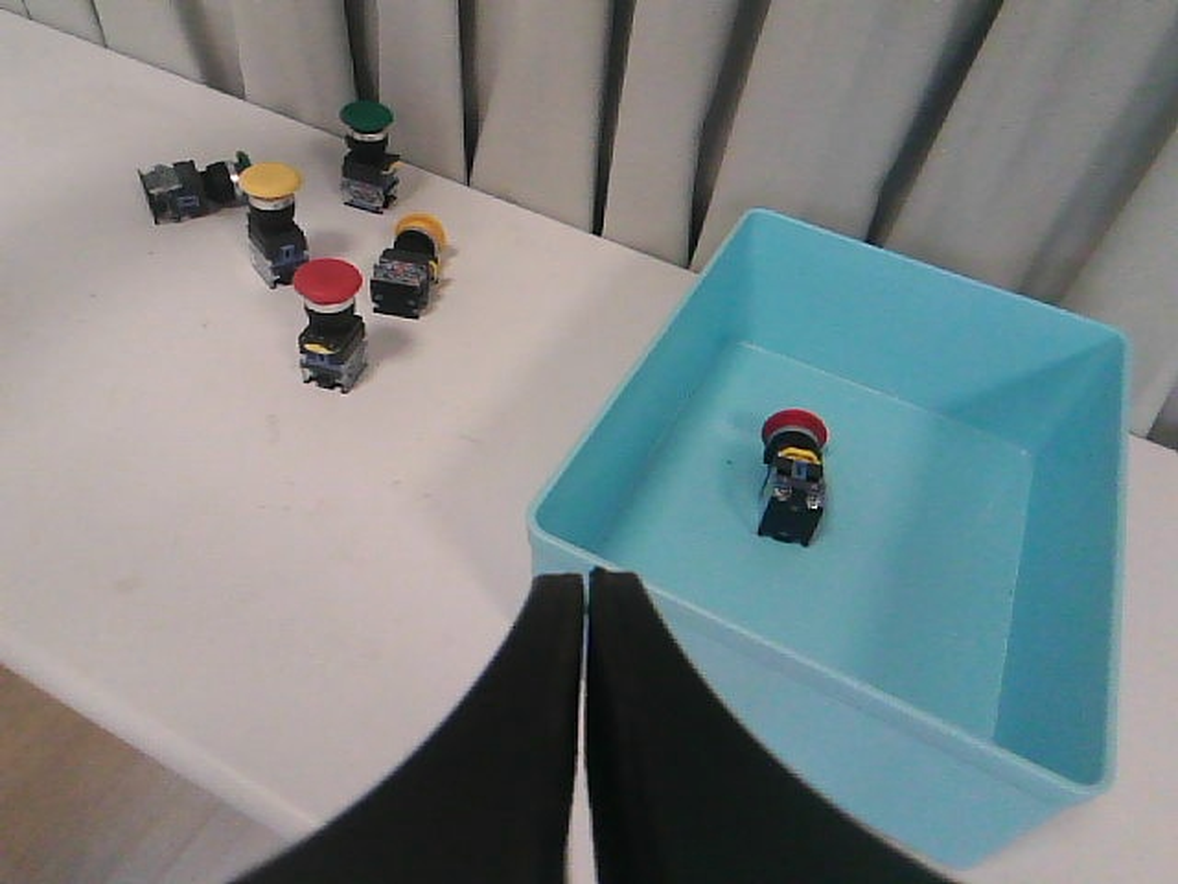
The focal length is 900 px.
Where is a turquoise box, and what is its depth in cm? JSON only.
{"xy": [917, 658], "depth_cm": 46.9}
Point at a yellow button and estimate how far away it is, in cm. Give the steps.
Pixel: (267, 179)
Edges: (240, 180), (300, 180)
Apparent size = 300 - 240 = 60 px
Physical size ≈ 3.7 cm
Distance from the camera = focal length · physical size / apparent size = 900 · 3.7 / 60 = 55.5 cm
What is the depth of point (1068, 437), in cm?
53.8
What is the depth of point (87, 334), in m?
0.571
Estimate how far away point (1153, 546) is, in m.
0.546
